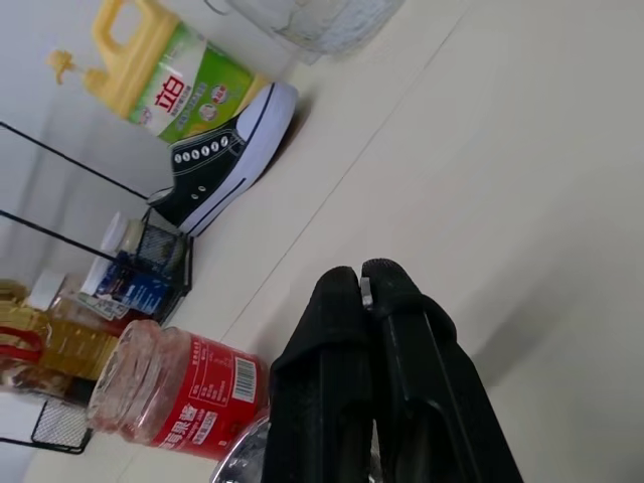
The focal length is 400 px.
In this image, the depth of the spot at pixel [484, 400] is roughly 0.060 m.
The range from the camera to the spot at pixel [392, 333] is 0.066 m.
From the lens, the spot at pixel [312, 140] is about 0.366 m away.
How much farther the spot at pixel [318, 251] is than the spot at pixel [583, 248] from the camera: 0.137 m.
The 3D distance between the spot at pixel [318, 251] and the spot at pixel [583, 248] comes to 0.160 m.
The depth of the spot at pixel [629, 354] is 0.101 m.
Relative to the camera, the spot at pixel [247, 170] sits at a depth of 0.422 m.
